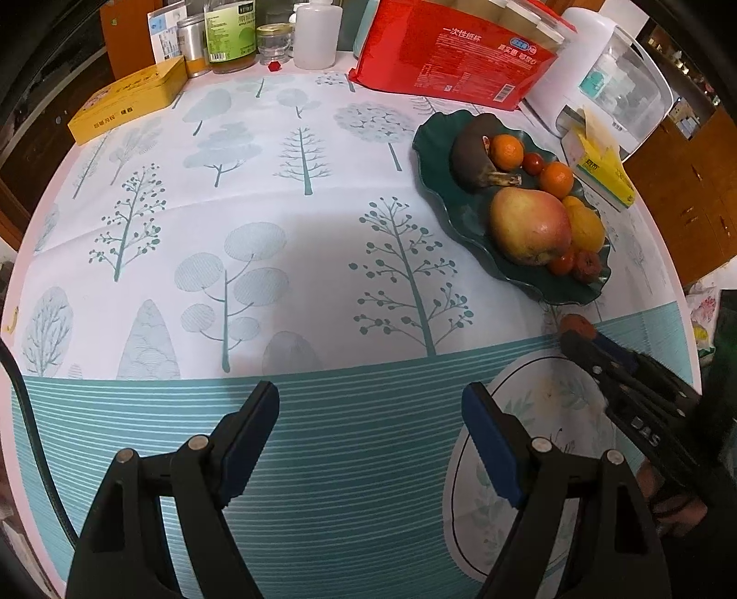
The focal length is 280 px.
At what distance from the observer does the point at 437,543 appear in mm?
134

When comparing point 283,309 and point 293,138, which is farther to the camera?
point 293,138

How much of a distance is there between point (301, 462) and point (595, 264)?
0.280m

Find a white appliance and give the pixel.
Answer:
[612,87]

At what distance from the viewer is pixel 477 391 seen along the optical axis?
102 mm

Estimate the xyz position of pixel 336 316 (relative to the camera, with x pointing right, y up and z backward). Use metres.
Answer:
(-0.018, -0.002, -0.174)

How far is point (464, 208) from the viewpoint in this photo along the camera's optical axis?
0.674ft

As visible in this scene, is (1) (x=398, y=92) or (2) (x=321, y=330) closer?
(2) (x=321, y=330)

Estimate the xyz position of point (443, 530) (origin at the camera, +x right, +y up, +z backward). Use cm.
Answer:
(5.0, -14.1, -13.8)

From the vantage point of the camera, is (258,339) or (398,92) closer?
(258,339)

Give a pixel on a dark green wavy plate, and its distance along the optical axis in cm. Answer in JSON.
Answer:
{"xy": [441, 194], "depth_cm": 19.7}

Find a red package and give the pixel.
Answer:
(452, 50)

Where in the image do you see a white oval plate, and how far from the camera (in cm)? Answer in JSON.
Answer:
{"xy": [529, 401], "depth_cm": 17.7}

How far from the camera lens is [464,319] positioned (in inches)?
7.44

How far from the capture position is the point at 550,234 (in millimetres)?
160

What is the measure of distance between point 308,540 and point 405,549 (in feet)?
0.198

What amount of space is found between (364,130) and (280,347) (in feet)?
0.727

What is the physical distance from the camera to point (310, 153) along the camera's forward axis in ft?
0.714

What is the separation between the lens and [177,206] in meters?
0.179

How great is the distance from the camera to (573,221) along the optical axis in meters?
0.202

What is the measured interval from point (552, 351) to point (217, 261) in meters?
0.262

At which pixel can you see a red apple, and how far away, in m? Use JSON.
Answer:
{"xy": [529, 226], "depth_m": 0.162}

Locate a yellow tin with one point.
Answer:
(129, 99)
